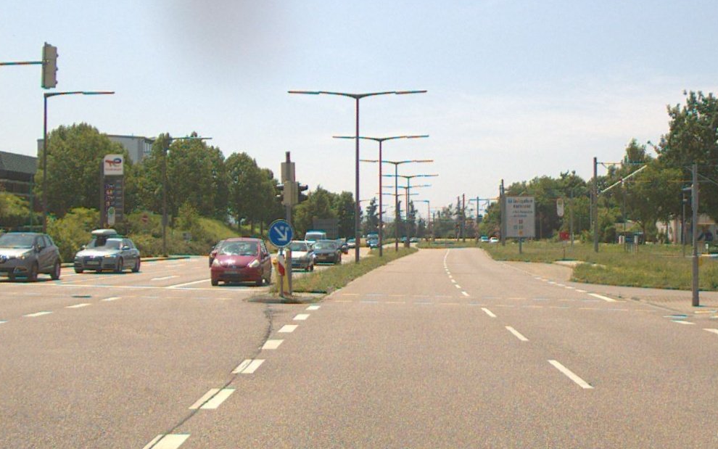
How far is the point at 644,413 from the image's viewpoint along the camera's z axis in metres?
10.5

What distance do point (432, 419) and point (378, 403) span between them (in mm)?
1054

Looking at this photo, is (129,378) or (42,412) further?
(129,378)

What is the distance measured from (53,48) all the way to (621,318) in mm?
18263

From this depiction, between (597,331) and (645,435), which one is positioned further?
(597,331)

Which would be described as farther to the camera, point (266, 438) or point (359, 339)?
point (359, 339)

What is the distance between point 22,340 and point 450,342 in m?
6.36

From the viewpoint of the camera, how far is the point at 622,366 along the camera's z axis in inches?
569

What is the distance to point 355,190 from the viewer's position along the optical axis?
62.4 metres

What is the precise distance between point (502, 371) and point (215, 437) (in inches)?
217

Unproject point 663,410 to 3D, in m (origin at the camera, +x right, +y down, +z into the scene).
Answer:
(2.81, 1.64, 10.66)

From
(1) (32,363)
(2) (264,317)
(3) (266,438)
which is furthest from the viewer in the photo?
(2) (264,317)

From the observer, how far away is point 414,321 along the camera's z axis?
72.6 ft

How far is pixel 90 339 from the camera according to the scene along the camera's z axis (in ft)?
59.3

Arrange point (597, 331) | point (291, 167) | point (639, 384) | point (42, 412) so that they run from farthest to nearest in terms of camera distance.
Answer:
point (291, 167) > point (597, 331) > point (639, 384) > point (42, 412)

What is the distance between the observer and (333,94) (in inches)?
2464

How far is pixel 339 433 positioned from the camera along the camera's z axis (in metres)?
9.35

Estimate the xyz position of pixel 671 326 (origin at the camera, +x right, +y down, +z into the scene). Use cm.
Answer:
(582, 180, 2144)

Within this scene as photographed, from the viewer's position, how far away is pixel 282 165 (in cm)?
3240

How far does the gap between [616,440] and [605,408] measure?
1526 mm

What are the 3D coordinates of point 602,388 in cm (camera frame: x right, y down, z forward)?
(255, 164, 1215)

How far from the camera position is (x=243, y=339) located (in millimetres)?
18360

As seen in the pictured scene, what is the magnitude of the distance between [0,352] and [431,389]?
6648 mm
